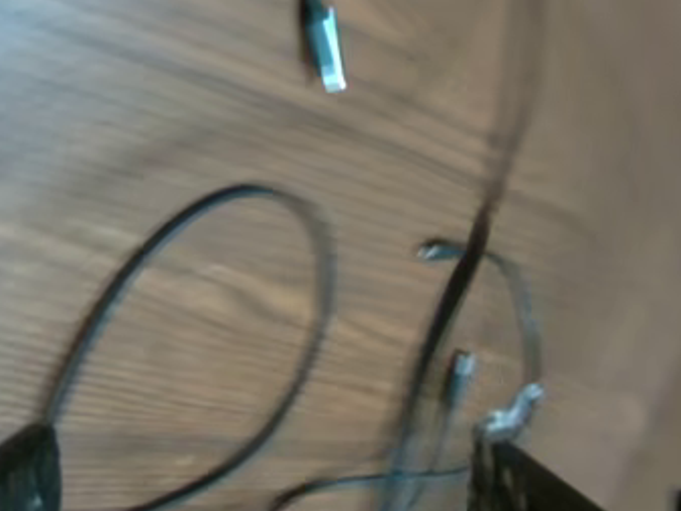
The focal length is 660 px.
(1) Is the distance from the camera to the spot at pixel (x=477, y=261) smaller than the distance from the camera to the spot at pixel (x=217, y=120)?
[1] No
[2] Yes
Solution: 1
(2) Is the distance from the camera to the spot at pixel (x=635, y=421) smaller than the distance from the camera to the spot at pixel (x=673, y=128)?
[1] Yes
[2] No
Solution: 2
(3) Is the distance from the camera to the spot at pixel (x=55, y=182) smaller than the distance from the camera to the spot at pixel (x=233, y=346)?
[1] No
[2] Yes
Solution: 2
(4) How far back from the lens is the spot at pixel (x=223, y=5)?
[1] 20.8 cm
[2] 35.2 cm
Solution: 1
